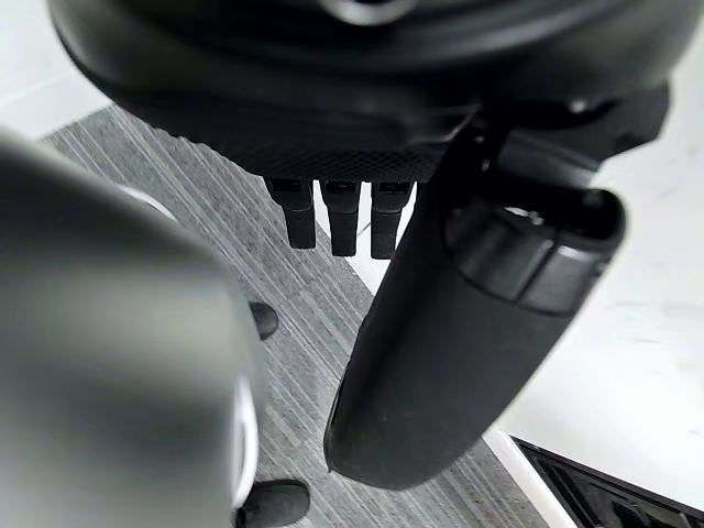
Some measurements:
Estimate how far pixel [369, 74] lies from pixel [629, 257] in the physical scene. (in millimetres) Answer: Close to 233 mm.
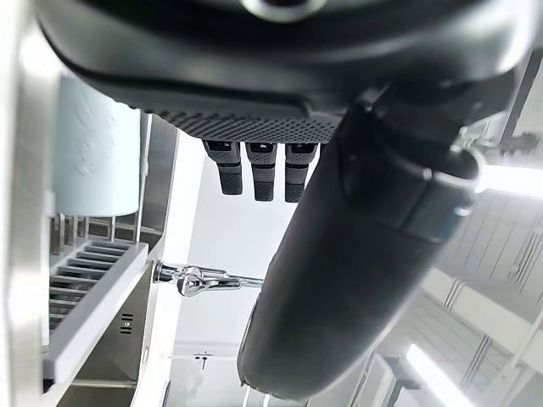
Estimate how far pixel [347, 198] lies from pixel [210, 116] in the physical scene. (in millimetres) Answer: Close to 43 mm.
